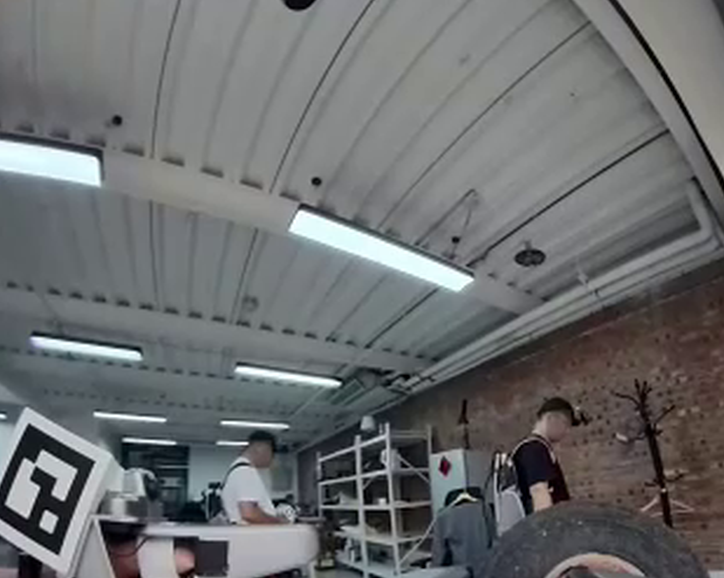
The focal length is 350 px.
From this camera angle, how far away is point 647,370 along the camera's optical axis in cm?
190.2

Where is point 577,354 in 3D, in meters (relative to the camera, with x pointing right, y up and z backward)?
(1.753, -0.481, -2.535)

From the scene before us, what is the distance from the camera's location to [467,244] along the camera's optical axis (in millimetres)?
2617

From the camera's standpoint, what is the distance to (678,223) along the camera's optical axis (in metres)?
1.968

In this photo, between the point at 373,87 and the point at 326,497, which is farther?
the point at 326,497

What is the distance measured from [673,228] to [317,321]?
334.4cm

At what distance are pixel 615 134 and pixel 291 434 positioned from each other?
6121 mm

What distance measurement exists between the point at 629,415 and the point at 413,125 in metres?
2.378

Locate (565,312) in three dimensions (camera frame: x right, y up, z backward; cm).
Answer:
(157.5, -11.9, -250.7)

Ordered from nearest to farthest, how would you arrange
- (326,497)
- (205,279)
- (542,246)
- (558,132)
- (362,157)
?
(558,132) → (362,157) → (542,246) → (205,279) → (326,497)

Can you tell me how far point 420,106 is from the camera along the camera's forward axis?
1.753 meters

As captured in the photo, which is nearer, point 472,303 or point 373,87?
point 373,87

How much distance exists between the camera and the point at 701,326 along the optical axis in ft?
5.354

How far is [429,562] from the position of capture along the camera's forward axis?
2.113 metres

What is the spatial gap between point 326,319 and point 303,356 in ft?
2.472

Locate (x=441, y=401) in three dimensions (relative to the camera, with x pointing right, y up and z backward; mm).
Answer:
(904, -1338, -4098)

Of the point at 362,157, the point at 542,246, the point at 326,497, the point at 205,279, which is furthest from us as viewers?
the point at 326,497

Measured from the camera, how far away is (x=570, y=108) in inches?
62.01

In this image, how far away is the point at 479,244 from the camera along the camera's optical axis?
2.596m

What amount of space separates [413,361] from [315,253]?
2210mm

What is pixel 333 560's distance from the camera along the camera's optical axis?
4777 millimetres

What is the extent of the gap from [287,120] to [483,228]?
4.547ft

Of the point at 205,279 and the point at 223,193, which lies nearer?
the point at 223,193
